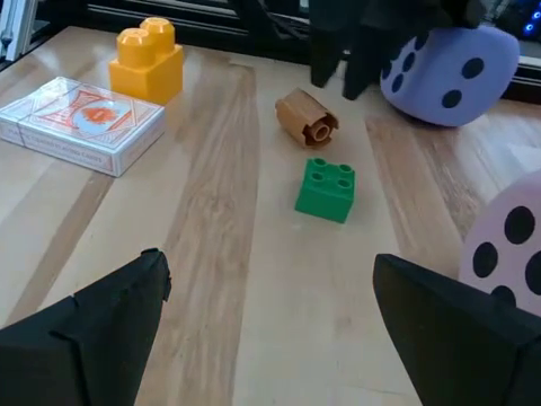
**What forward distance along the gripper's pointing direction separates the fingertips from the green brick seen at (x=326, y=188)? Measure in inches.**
4.5 inches along the approach axis.

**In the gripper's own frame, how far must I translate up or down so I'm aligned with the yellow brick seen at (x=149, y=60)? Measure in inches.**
It's 2.4 inches up in the gripper's frame.

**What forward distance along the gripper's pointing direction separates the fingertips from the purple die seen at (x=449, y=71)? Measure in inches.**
8.6 inches along the approach axis.

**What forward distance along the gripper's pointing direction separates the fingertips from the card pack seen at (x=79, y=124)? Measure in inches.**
5.7 inches along the approach axis.

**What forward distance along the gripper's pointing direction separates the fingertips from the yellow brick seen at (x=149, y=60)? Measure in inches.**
7.5 inches along the approach axis.

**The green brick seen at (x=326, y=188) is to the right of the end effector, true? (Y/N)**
Y

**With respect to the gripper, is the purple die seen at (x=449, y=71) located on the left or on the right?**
From what I can see, right.

